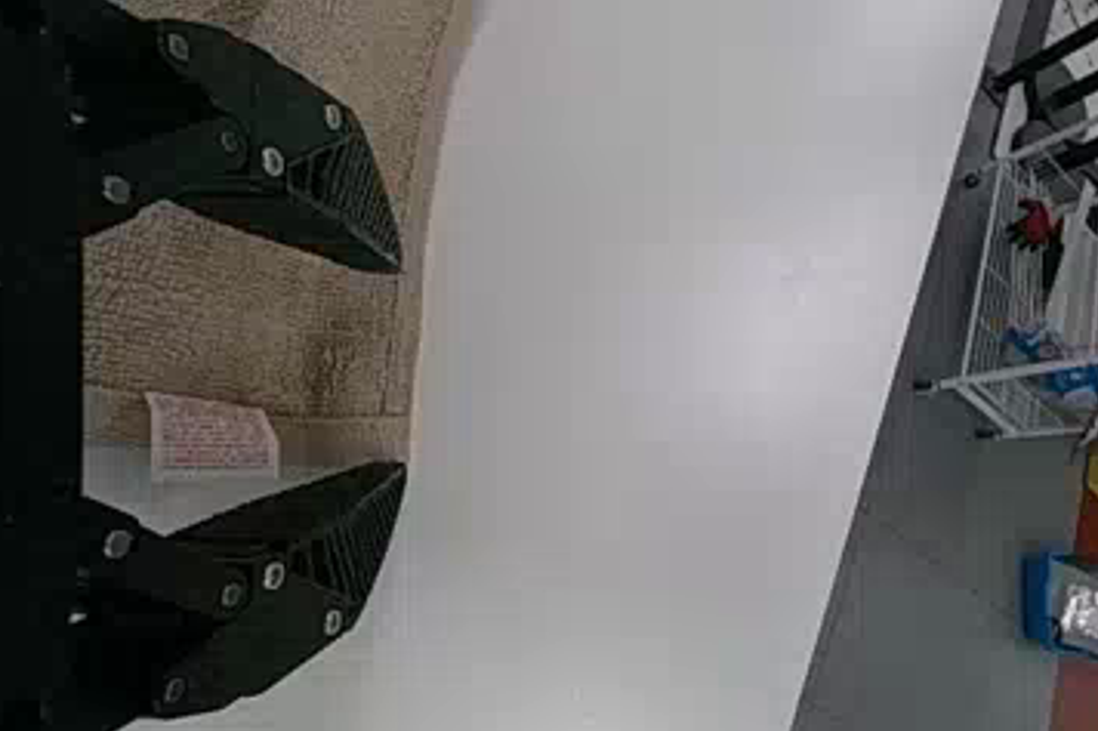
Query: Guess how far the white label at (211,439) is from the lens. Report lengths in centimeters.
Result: roughly 17 centimeters
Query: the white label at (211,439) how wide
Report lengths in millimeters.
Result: roughly 19 millimeters
